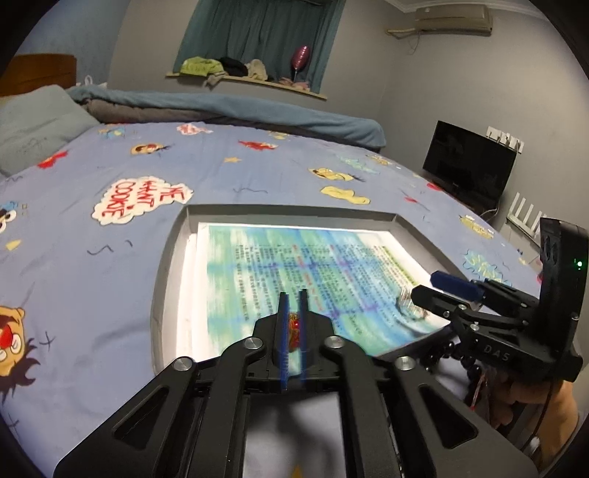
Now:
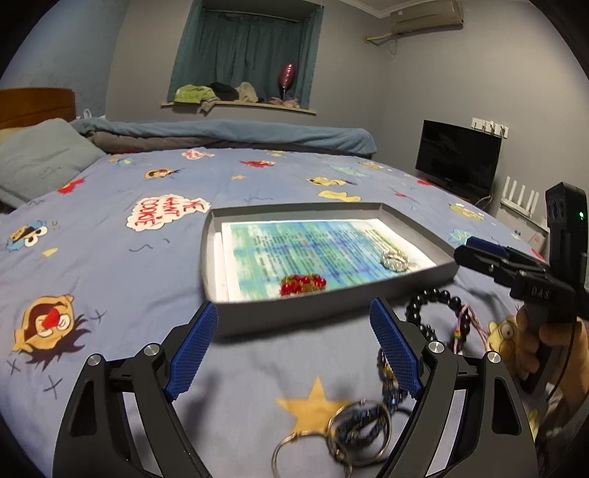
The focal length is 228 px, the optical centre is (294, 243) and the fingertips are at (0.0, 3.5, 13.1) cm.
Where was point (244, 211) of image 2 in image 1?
[227, 211]
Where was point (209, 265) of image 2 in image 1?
[170, 287]
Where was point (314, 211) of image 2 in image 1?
[316, 217]
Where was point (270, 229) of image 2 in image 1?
[258, 236]
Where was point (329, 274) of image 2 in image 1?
[327, 313]
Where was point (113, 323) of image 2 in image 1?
[62, 354]
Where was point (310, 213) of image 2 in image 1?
[310, 218]
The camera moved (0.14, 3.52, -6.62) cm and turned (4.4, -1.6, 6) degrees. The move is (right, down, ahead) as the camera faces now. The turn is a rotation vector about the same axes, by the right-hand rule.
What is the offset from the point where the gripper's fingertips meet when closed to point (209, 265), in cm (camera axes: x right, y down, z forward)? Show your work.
In image 1: (170, 287)
Lens distortion: too large to triangulate
Estimated depth: about 21.5 cm
Right of the camera: about -8.6 cm
Down from the camera: about 2.2 cm
Offset = (right, down, depth) - fingertips = (-8.6, 2.2, 21.5) - (0.0, 3.5, 13.1) = (-8.6, -1.3, 8.4) cm
Would the fingertips close on that exact spot? no
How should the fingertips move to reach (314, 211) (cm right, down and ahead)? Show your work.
In image 1: (316, 217)
Lens distortion: small
Without the rotation = (316, 217) rotated by (-4.4, 1.6, -6) degrees = (320, 232)
Shift in y = 232 - 211 = 21 px
Pixels from centre = 232 - 243 = -11 px
Depth = (focal length * move down - pixels from centre * move ahead) / shift = (228 * 3.52 - (-11) * (-6.62)) / 21 = (802.56 - 72.82) / 21 = 729.74 / 21 = 34.7 cm
Right of the camera = (x - centre x) * depth / focal length = (314 - 294) * 34.7 / 228 = 3.0 cm
Down from the camera = (y - centre y) * depth / focal length = (211 - 243) * 34.7 / 228 = -4.9 cm
Offset = (right, down, depth) - fingertips = (3.0, -4.9, 34.7) - (0.0, 3.5, 13.1) = (3.0, -8.4, 21.6) cm
Would the fingertips close on that exact spot? no
